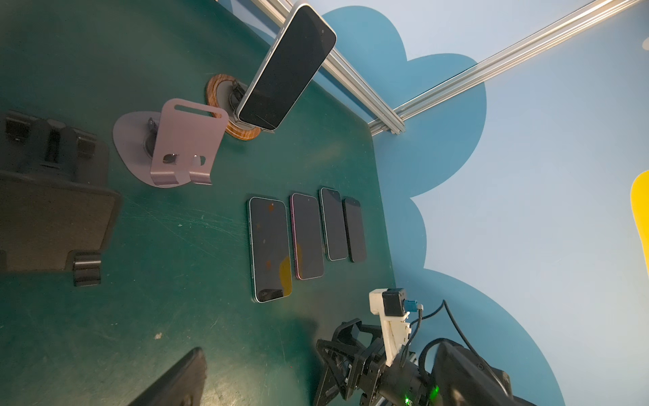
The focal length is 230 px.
* **the flat black-screened phones near <269, 246> lateral position vs fingertips:** left: 7 centimetres
* **the flat black-screened phones near <269, 246> distance along gripper axis:** 24 centimetres
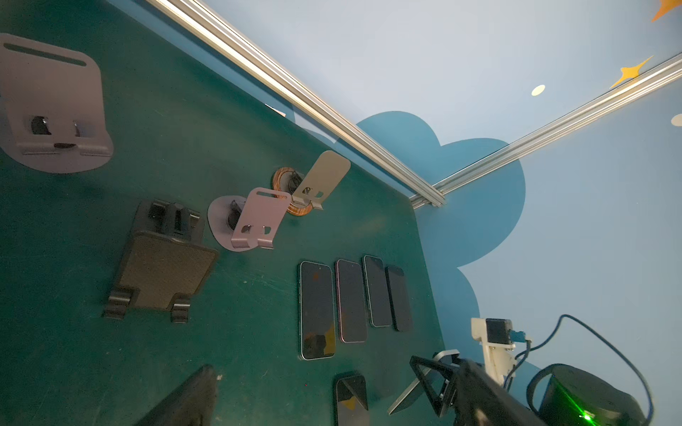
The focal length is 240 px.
* **the black stand near <166, 272> lateral position vs fingertips:** left: 15 centimetres
* **the black stand near <166, 272> distance along gripper axis:** 12 centimetres
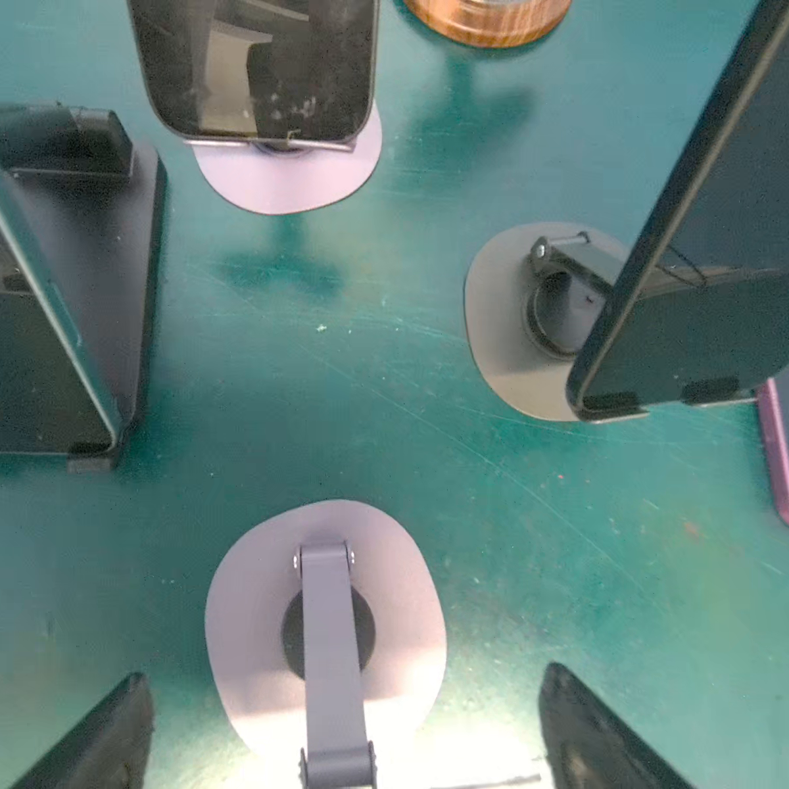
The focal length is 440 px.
* **the empty grey stand near <245, 615> lateral position vs fingertips:** left: 3 centimetres
* **the dark phone near <743, 239> distance along gripper axis:** 4 centimetres
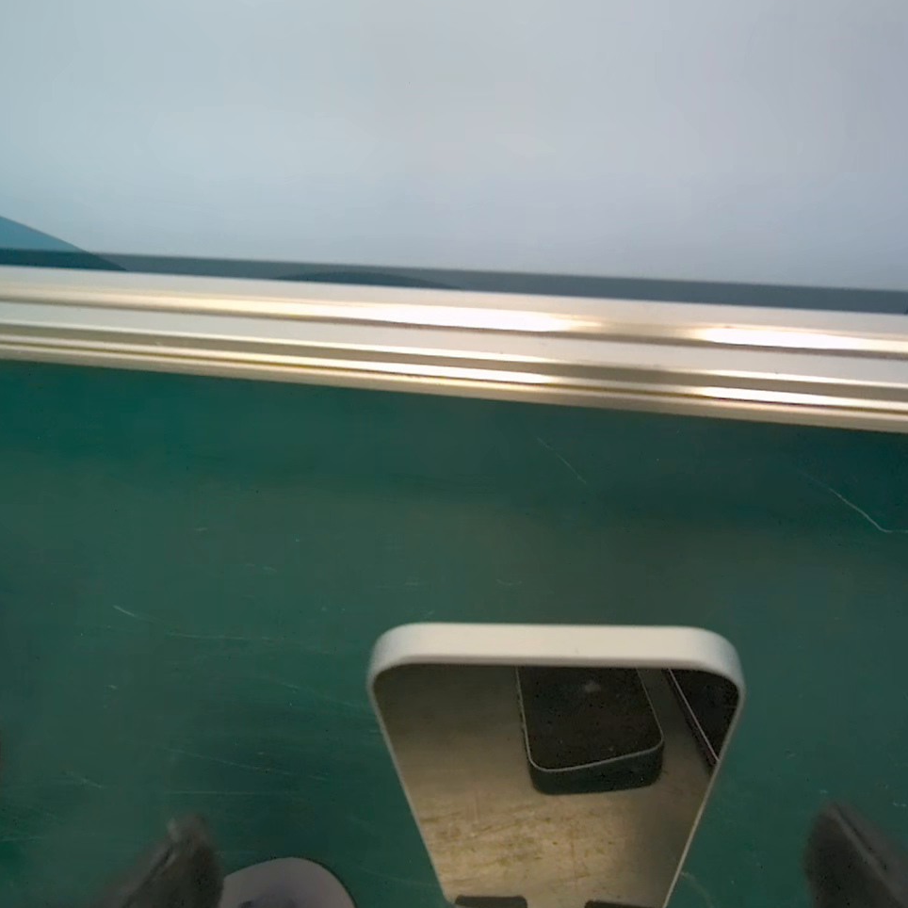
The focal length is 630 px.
* **the phone near <555, 780> distance along gripper axis:** 4 centimetres
